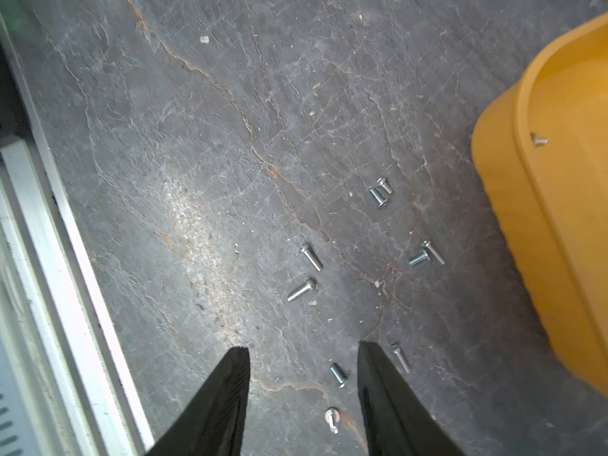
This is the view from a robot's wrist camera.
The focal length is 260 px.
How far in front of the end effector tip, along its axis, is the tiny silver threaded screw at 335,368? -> 7.3 cm forward.
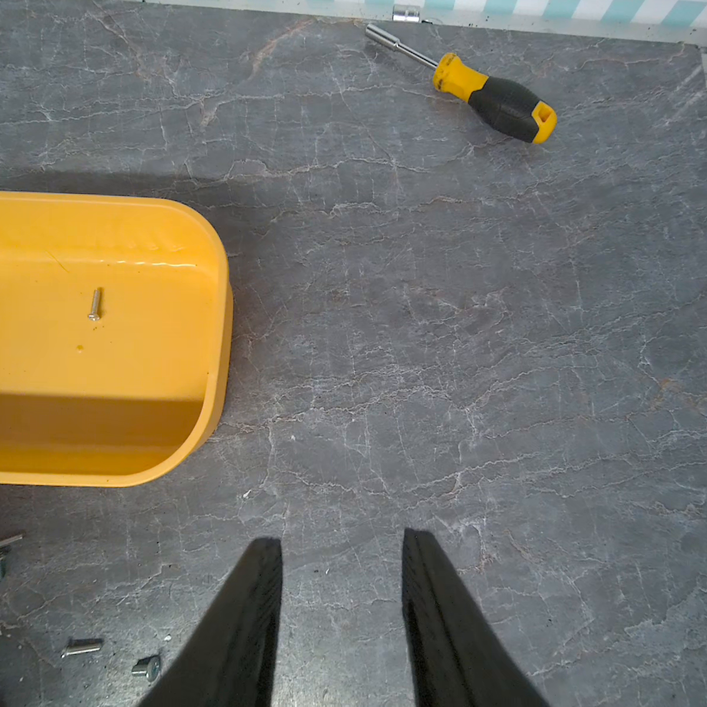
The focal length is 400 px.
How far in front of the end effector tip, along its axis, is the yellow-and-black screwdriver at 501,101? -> 31.6 cm forward.
